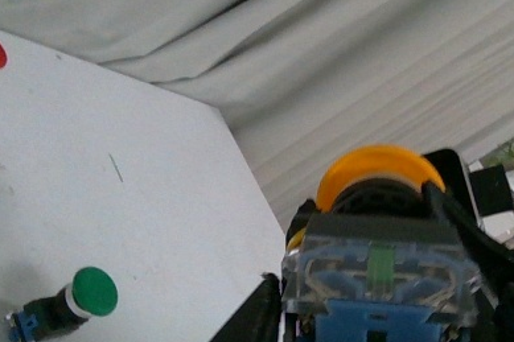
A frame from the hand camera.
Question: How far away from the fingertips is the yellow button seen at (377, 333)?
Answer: 13 mm

